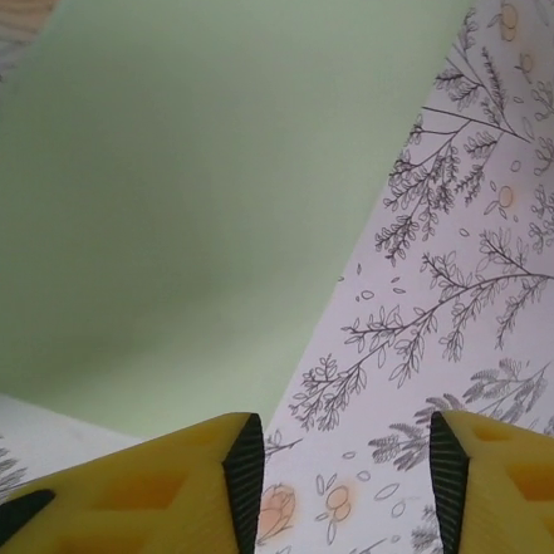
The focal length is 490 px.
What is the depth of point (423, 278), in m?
0.18
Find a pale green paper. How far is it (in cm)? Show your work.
Position in the image: (150, 215)
Edges: (22, 67), (359, 230)
Span in the image = sqrt((359 - 22)^2 + (230 - 67)^2) = 374 px
Real span: about 9.7 cm
Depth = focal length * real span / span in the image = 490 * 9.7 / 374 = 12.7 cm
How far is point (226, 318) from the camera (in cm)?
13.5
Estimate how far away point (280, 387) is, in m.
0.15
